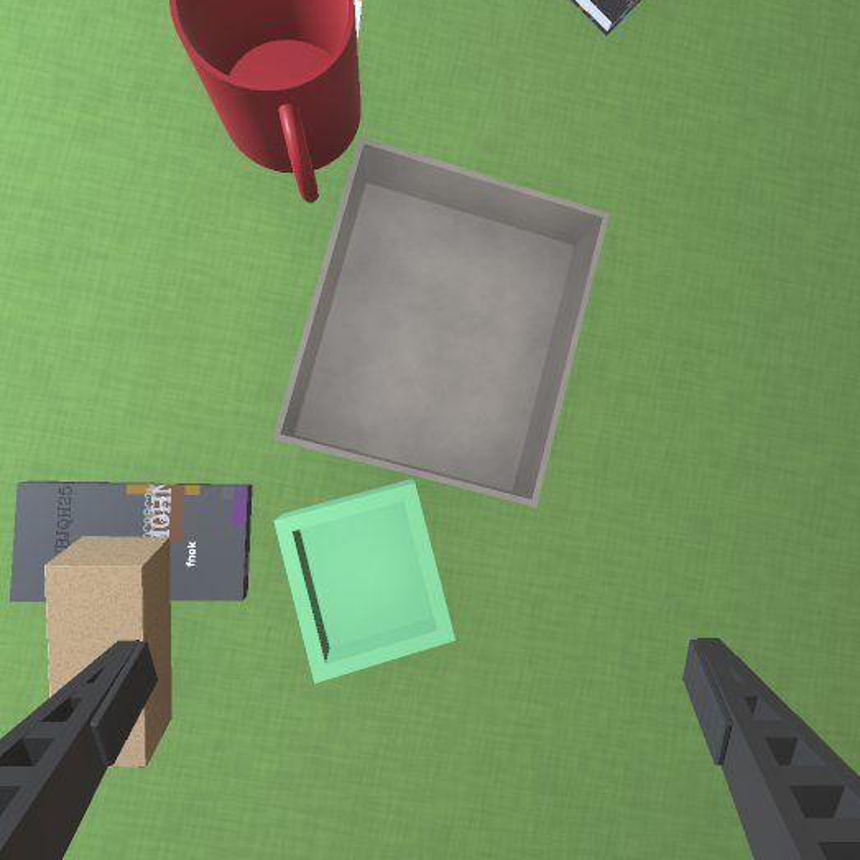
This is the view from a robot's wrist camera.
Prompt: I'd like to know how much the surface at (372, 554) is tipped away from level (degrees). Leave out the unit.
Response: 0

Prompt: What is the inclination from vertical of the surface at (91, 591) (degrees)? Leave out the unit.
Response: 79

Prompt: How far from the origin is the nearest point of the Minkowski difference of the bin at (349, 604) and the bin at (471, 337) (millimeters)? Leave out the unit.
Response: 5

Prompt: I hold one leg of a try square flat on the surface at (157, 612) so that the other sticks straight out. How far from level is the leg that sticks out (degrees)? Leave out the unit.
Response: 0

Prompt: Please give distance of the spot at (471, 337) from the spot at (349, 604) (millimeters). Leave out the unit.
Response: 179

